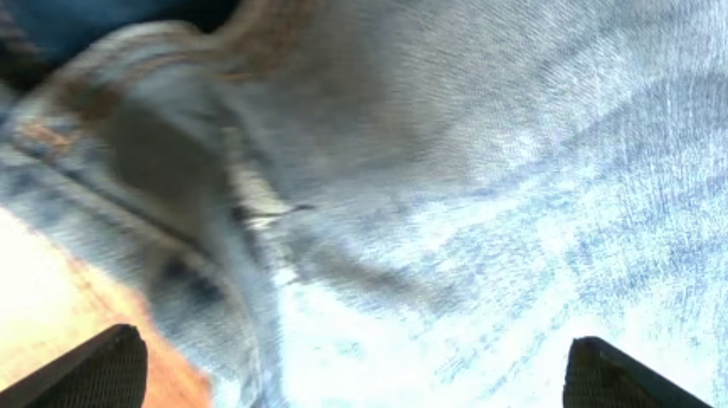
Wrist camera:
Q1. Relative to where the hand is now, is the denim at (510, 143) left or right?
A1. Right.

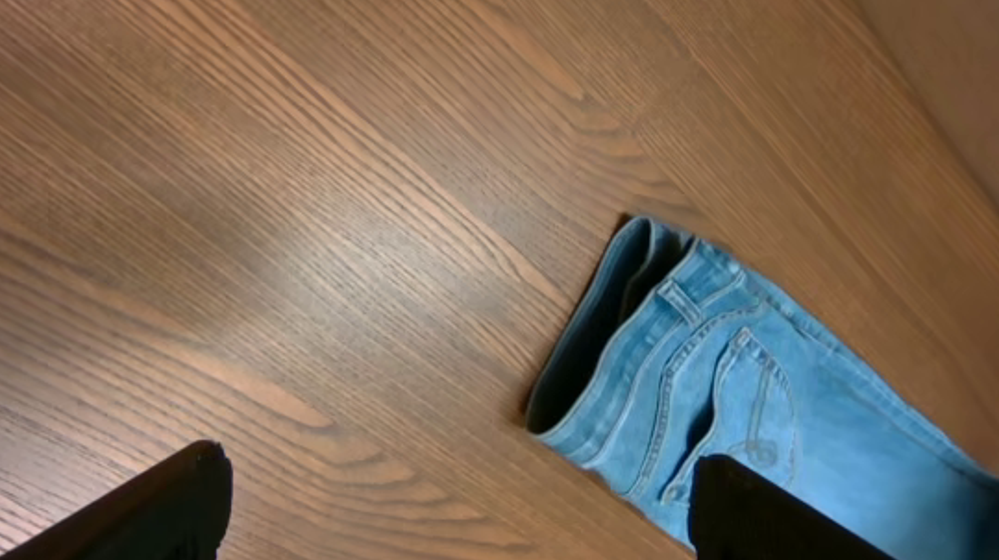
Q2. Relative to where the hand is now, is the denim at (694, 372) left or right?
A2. Right.

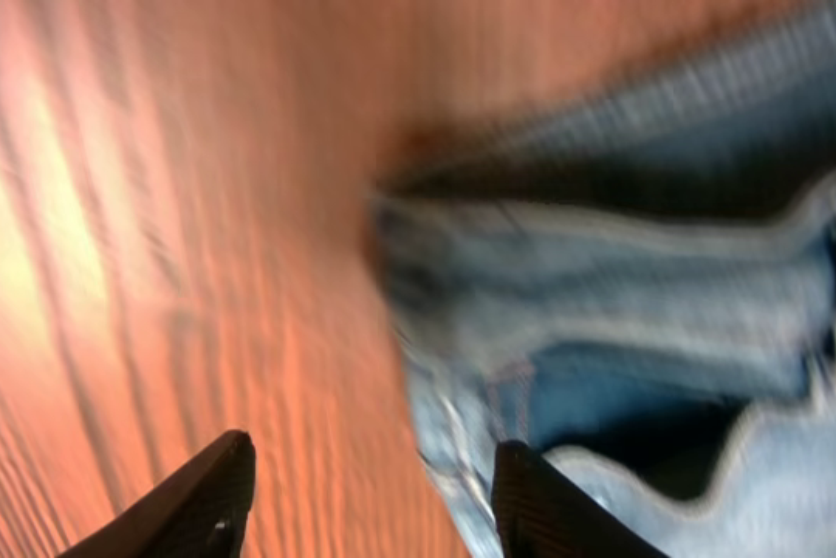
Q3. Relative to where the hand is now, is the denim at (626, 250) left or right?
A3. Right.

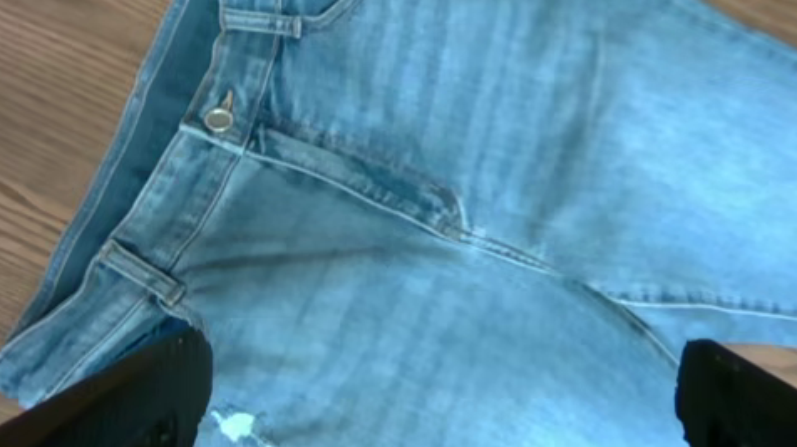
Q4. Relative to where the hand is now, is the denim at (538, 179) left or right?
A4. Right.

